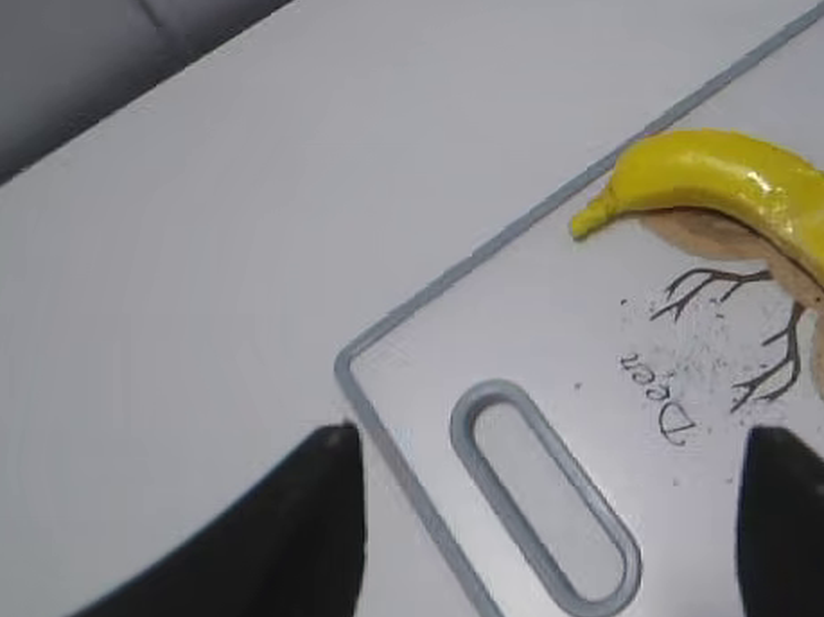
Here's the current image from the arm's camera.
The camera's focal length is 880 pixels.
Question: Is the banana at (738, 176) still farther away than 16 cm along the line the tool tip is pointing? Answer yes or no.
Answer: Yes.

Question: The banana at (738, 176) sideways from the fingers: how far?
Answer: 3.4 in right.

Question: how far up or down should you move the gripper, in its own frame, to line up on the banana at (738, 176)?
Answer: 1.2 in down.

